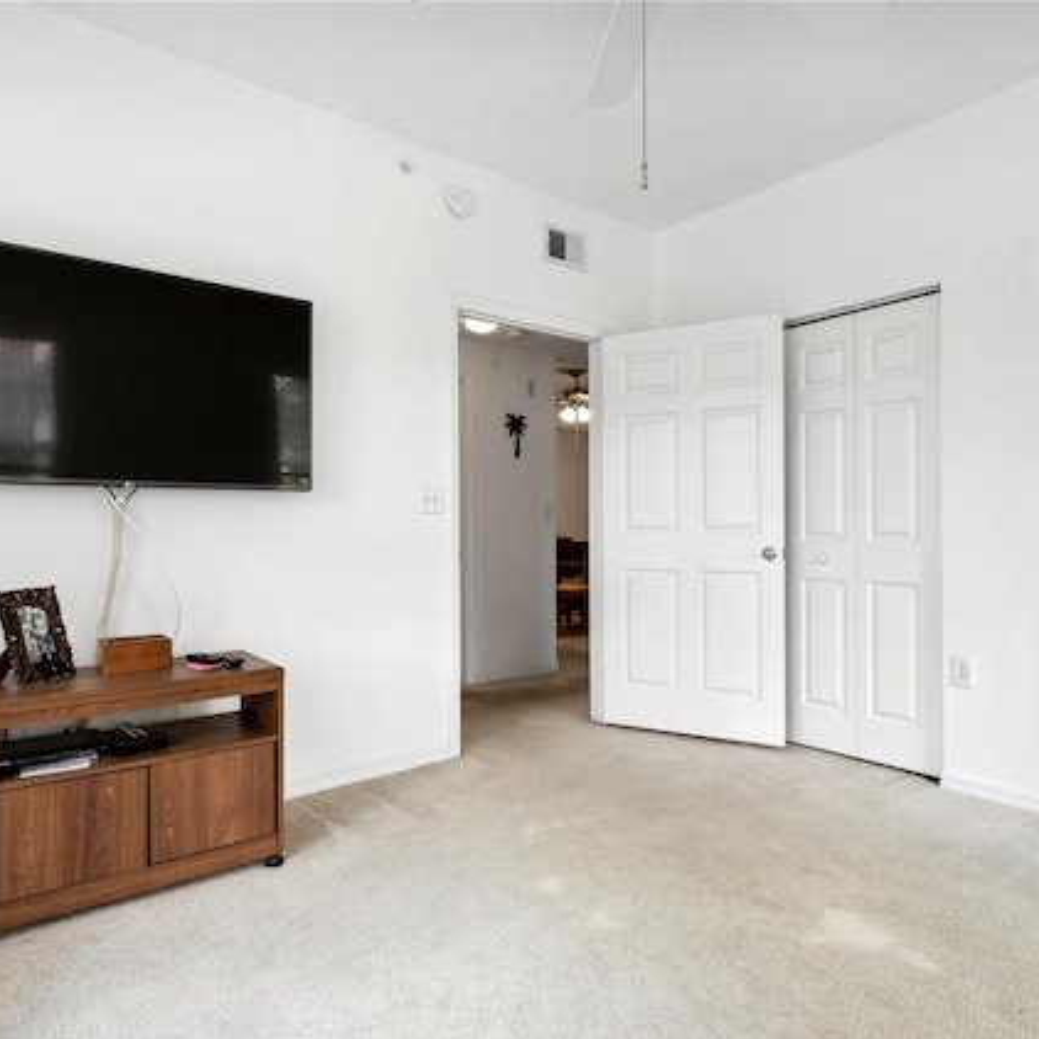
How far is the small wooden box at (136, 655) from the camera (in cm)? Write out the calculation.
Endpoints: (98, 657), (173, 652)
Actual span ≈ 22.5 cm
Span in pixels = √((173 - 98)² + (657 - 652)²) = 75 px
Focal length ≈ 760 px
Depth = focal length · actual span / span in pixels = 760 · 22.5 / 75 = 228.0 cm
